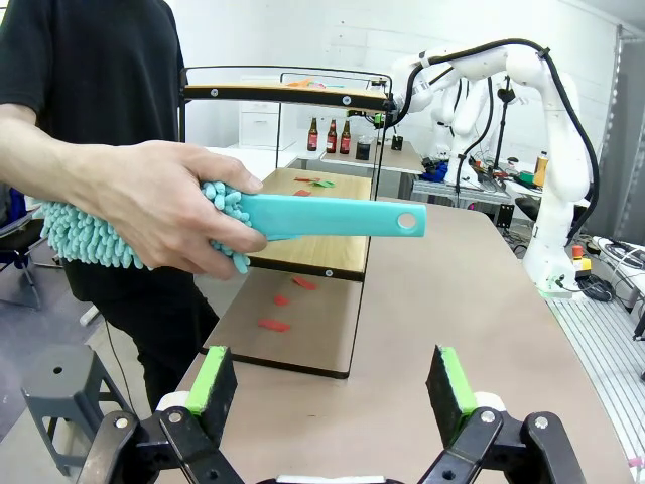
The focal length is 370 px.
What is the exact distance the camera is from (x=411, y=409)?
1.357 ft

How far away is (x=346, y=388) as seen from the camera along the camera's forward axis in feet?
1.44

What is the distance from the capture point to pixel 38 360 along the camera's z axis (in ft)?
2.87

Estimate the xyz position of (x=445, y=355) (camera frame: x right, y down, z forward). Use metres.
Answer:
(0.046, 0.041, 0.132)

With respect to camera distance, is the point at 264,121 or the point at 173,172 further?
the point at 264,121

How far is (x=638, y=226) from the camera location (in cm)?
279.1

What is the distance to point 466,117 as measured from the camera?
1991mm

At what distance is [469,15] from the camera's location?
2.65 meters

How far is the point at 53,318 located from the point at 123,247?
1.98 m

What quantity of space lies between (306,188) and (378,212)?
1.298 ft

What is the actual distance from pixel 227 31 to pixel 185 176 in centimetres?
272.0

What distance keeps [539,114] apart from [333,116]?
7.143ft

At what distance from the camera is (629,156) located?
104.14 inches

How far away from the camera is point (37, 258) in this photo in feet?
7.03

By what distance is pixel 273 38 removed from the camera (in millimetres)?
2883

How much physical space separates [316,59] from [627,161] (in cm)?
319.2

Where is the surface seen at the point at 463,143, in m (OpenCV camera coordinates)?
(0.804, -0.621, 2.008)

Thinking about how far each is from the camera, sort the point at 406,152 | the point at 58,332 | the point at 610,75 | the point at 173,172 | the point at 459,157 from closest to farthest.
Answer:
the point at 173,172 → the point at 58,332 → the point at 459,157 → the point at 406,152 → the point at 610,75

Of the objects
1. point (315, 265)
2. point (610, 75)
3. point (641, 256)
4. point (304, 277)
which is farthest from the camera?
point (610, 75)

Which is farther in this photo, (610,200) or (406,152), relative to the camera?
(610,200)

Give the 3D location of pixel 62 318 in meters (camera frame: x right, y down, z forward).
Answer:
(-1.483, 0.390, 1.652)

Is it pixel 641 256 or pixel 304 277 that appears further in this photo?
pixel 641 256

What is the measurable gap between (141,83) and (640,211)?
13.579 ft
